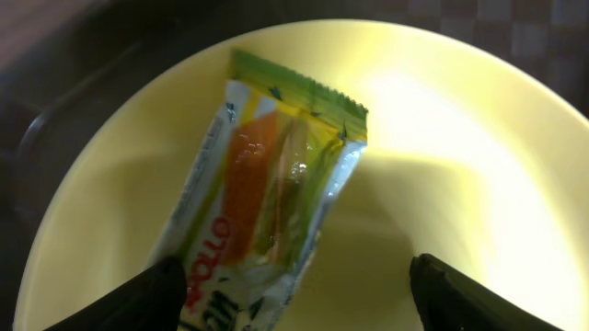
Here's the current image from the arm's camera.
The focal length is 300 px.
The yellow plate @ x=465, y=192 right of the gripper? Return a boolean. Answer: True
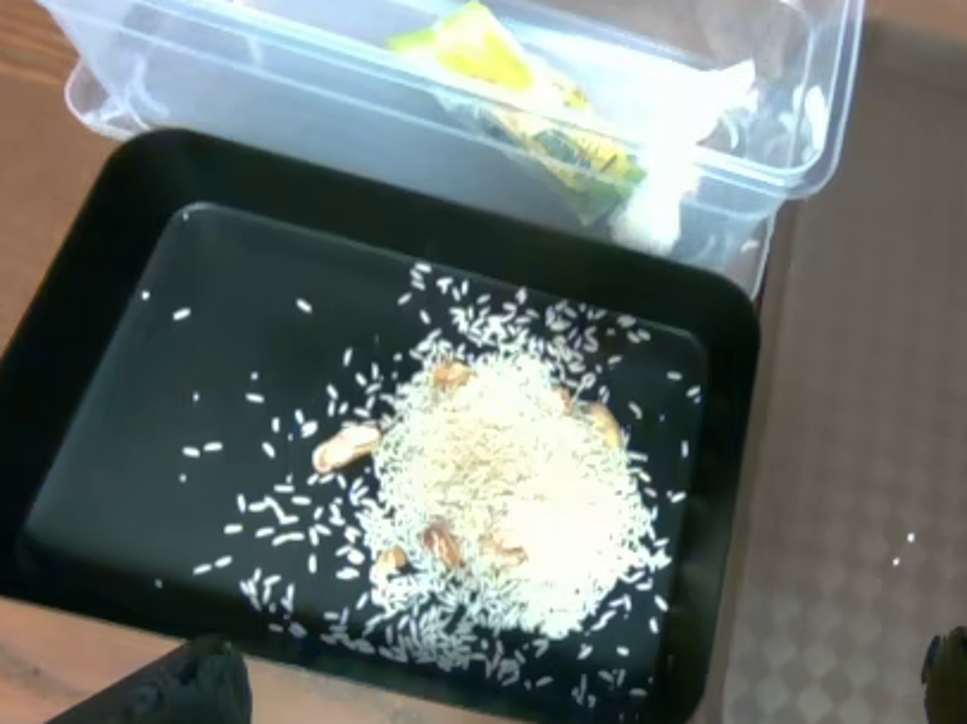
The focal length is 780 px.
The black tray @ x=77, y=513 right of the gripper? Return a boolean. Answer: False
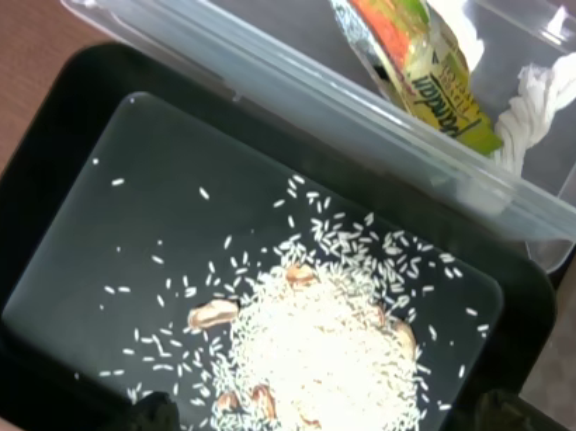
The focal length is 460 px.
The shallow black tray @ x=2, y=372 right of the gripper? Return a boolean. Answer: False
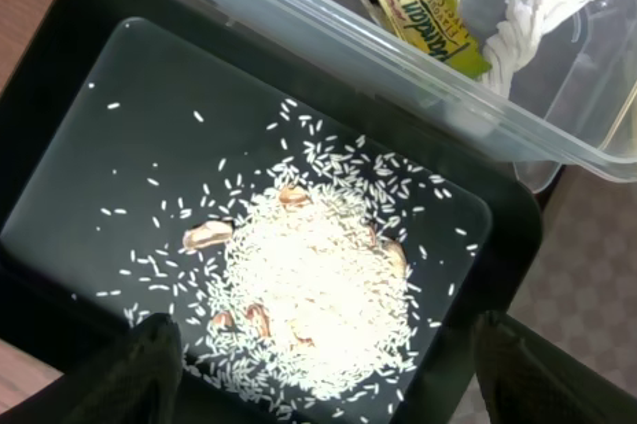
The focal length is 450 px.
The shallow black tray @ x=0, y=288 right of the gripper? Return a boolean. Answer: False
